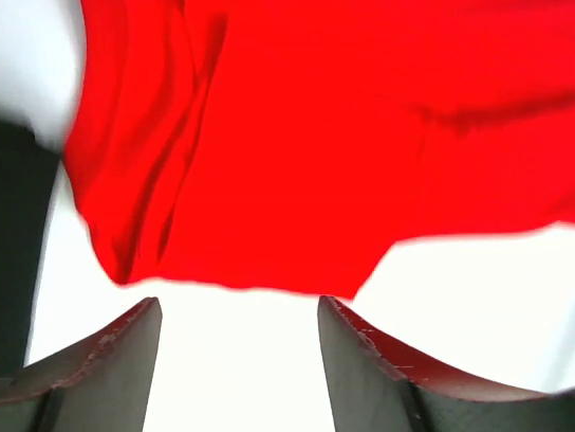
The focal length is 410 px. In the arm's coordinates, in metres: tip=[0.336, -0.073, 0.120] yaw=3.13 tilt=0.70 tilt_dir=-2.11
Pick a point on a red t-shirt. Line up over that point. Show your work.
Red t-shirt: pixel (258, 143)
Where the gripper would land: (170, 237)
Gap right in the picture ~ 0.056 m
Gap up in the picture ~ 0.053 m
Picture right, in the arm's axes = (cos(yaw), sin(yaw)) = (cos(3.13), sin(3.13)) = (-1.000, 0.012)
Picture up, in the arm's axes = (-sin(yaw), cos(yaw)) = (-0.012, -1.000)
Move = gap right * picture right + gap up * picture up = 0.056 * (-1.000, 0.012) + 0.053 * (-0.012, -1.000) = (-0.057, -0.052) m
New position = tip + move = (0.336, -0.073) + (-0.057, -0.052) = (0.279, -0.125) m
Length of the move = sqrt((-0.057)**2 + (-0.052)**2) = 0.077 m
Lined up before moving (within 0.02 m)? 0.077 >= 0.02, so no
